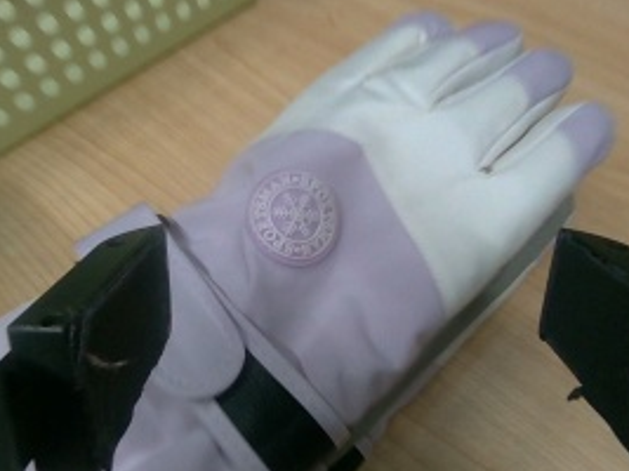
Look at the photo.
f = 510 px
Input: Depth ordering question: the surface at x=545, y=439 in front of the surface at x=206, y=347 relative to the camera?
Output: no
Input: Depth ordering question: the surface at x=166, y=307 in front of the surface at x=465, y=88 relative to the camera?
Output: yes
Input: Depth ordering question: the surface at x=444, y=415 in front of the surface at x=255, y=361 relative to the camera?
Output: no
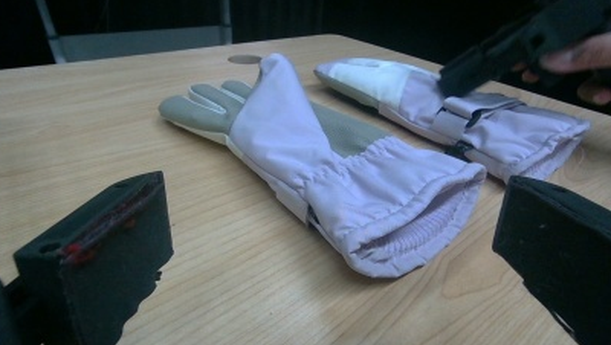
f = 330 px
Input: Depth ordering question: the surface at x=228, y=258 in front of the surface at x=480, y=145 relative to the camera?
Output: yes
Input: Depth ordering question: the surface at x=17, y=72 in front of the surface at x=269, y=135 relative to the camera?
Output: no
Input: Depth ordering question: the surface at x=599, y=171 in front of the surface at x=295, y=316 relative to the camera?
Output: no
